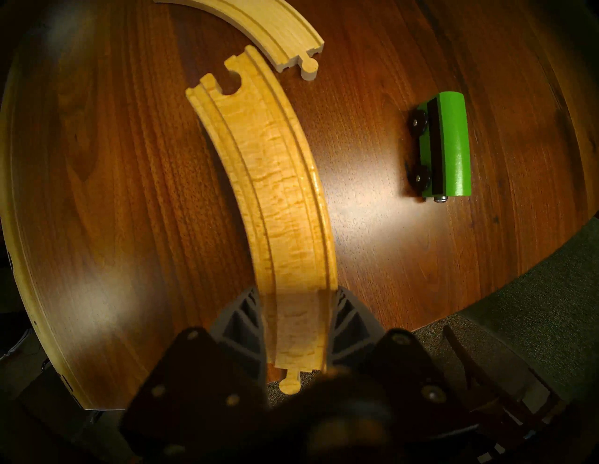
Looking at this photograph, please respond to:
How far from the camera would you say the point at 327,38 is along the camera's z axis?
0.16 m

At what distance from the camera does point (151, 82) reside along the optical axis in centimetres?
15.5

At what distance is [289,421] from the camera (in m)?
0.05

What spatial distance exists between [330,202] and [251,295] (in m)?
0.10

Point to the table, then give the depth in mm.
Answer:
[129,194], 164 mm

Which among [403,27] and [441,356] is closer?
[403,27]

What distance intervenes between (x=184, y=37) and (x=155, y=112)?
6.7 centimetres

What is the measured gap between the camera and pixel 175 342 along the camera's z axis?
72mm

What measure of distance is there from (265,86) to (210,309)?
0.16 m

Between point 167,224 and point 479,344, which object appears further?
point 479,344

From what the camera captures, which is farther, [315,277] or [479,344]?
[479,344]

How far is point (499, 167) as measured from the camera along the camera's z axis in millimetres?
177

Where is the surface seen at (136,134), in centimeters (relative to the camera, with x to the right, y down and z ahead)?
(-12.3, -7.4, 15.9)

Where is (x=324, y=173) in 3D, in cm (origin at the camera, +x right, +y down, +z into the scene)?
(2.2, -4.3, 17.1)

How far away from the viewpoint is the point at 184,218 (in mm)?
169

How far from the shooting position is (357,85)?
164mm

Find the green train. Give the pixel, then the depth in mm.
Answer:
(447, 146), 138 mm

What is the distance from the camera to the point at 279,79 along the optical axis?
0.16m

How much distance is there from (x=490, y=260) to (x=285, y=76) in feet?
0.78
